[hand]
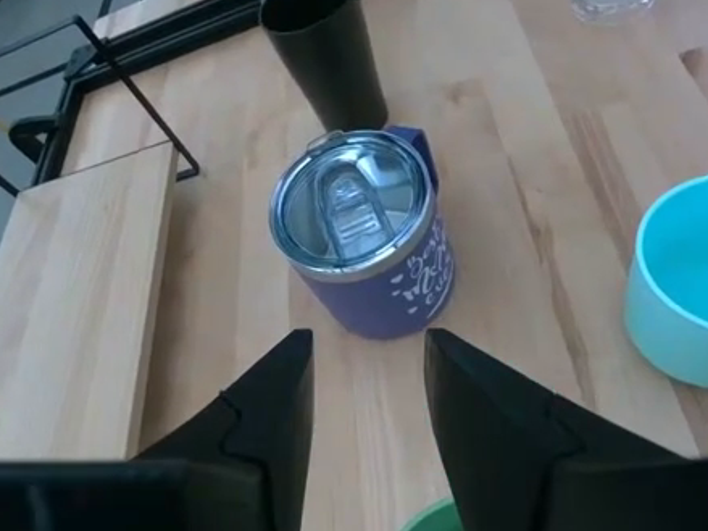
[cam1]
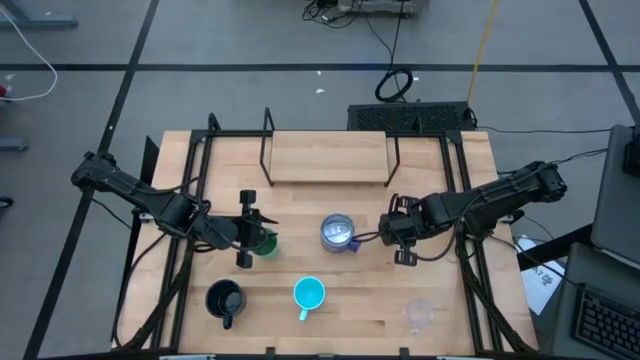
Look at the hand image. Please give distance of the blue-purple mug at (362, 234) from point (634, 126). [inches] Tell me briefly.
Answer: Taking depth into account, the blue-purple mug at (362, 234) and point (634, 126) are 9.4 inches apart.
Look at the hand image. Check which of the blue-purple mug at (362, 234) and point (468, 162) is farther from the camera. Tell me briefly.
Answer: Depth comparison of the blue-purple mug at (362, 234) and point (468, 162): the farther is point (468, 162).
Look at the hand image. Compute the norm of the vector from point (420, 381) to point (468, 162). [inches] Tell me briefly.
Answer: Point (420, 381) and point (468, 162) are 7.2 inches apart.
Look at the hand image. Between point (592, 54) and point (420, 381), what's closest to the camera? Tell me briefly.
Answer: Of point (592, 54) and point (420, 381), nearest the camera position is point (420, 381).
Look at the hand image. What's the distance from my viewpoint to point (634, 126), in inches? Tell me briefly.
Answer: The camera is separated from point (634, 126) by 15.5 inches.
